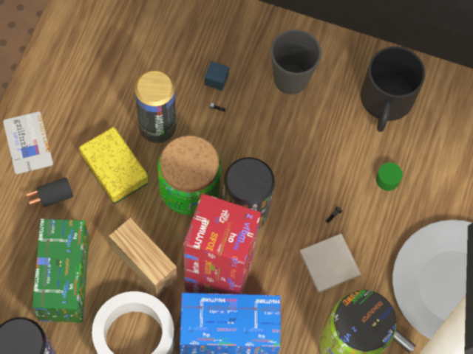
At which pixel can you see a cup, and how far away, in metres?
(294,59), 1.583 metres

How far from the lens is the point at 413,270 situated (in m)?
1.485

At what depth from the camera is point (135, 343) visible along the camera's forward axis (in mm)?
1442

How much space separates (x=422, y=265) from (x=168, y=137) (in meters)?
0.396

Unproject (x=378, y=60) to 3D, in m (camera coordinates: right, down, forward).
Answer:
(0.202, -0.167, 1.549)

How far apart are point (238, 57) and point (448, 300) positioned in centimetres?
46.5

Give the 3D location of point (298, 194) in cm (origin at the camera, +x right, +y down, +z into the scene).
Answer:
(8.7, 2.4, 152.8)

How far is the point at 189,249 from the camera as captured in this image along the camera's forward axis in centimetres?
129.2

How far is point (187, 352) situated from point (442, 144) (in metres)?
0.479

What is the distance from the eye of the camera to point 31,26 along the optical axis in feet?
8.057

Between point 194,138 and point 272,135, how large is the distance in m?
0.157

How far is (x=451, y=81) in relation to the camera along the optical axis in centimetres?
160.1

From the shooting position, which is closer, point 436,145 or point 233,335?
point 233,335

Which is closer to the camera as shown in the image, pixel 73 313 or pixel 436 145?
pixel 73 313

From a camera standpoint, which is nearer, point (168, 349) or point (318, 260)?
point (168, 349)

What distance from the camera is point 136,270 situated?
1.448 metres

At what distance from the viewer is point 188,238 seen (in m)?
1.276

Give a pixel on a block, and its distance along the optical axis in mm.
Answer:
(143, 257), 1424 mm

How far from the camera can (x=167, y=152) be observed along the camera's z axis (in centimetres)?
143.6
